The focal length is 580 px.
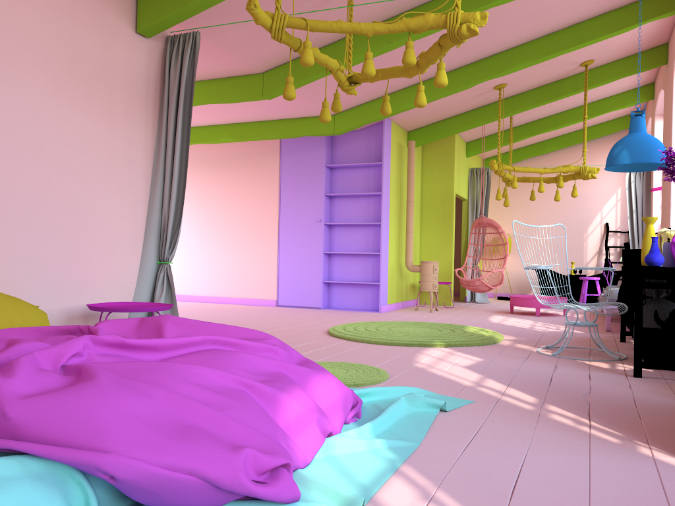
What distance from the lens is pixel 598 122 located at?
1253 cm

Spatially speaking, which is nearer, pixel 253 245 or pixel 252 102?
pixel 252 102

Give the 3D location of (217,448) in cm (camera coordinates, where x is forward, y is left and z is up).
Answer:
(177, 36, -57)

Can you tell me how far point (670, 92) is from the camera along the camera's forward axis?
8253 mm

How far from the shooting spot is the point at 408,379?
401cm

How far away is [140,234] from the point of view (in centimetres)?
494

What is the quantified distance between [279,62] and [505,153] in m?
8.28

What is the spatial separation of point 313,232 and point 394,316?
2027 mm

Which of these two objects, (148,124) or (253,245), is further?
(253,245)

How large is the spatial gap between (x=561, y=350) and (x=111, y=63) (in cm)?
448

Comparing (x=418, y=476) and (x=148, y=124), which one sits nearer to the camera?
(x=418, y=476)

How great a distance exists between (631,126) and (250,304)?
6.59 meters

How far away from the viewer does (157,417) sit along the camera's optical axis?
185 centimetres

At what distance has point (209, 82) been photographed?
275 inches

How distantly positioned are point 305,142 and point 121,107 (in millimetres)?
5077

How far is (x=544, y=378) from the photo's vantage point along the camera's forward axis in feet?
13.6

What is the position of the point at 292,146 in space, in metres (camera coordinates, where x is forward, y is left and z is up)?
(9.70, 0.75, 1.88)

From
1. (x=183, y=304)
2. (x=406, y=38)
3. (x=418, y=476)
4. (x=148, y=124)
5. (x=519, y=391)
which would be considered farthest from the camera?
(x=183, y=304)

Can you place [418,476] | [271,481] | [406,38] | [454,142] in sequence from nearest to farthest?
[271,481], [418,476], [406,38], [454,142]

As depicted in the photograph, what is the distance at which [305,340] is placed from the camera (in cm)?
579

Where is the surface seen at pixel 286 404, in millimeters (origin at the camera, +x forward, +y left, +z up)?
(2351, 205, -581)

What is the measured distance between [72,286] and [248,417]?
9.16 feet

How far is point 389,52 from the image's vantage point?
271 inches
